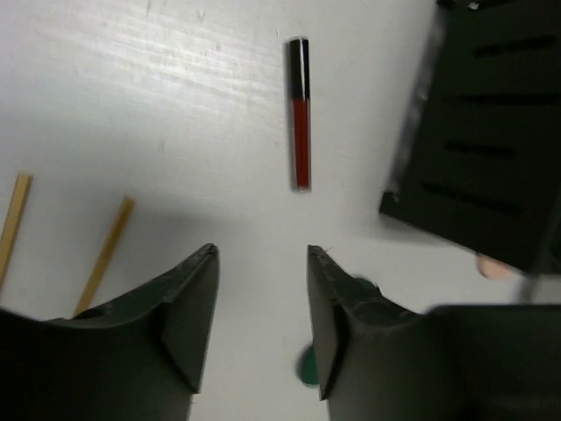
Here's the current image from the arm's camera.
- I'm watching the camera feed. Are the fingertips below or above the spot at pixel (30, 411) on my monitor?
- Above.
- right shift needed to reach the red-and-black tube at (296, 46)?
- Yes.
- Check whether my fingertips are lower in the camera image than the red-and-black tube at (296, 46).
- Yes.
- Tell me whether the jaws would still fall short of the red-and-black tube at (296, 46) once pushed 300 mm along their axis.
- No.
